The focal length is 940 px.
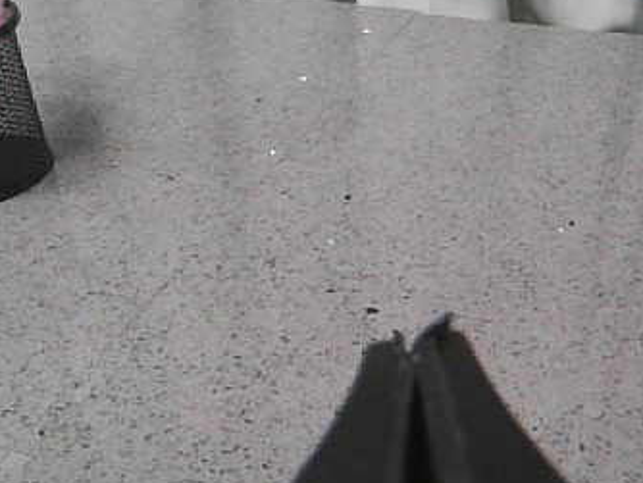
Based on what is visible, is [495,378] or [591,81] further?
[591,81]

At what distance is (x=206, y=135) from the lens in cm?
60.9

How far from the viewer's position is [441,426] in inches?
3.55

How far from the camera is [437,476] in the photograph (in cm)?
8.5

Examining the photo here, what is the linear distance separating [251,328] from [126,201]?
143 mm

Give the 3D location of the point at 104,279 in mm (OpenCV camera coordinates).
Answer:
(-107, 18, 492)

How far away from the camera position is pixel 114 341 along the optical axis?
453 millimetres

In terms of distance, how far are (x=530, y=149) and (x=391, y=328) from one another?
0.578 feet

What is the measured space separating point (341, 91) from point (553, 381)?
303mm

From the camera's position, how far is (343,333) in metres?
0.441

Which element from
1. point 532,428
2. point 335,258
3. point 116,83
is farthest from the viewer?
point 116,83

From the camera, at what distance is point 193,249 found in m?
0.507

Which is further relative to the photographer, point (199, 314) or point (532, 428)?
point (199, 314)

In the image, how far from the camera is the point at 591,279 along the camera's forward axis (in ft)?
1.483

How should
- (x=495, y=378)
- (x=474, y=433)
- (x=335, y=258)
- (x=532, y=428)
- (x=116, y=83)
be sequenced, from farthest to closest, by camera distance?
(x=116, y=83)
(x=335, y=258)
(x=495, y=378)
(x=532, y=428)
(x=474, y=433)

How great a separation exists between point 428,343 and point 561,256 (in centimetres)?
37.6

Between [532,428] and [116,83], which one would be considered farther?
[116,83]

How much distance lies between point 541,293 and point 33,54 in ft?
1.517

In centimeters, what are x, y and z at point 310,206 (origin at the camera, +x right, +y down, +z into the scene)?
(-0.6, -1.9, 52.9)

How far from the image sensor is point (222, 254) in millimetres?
499

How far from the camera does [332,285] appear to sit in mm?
470

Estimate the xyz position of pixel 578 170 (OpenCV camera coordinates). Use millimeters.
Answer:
(148, -41, 533)

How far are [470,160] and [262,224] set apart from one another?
0.130 metres
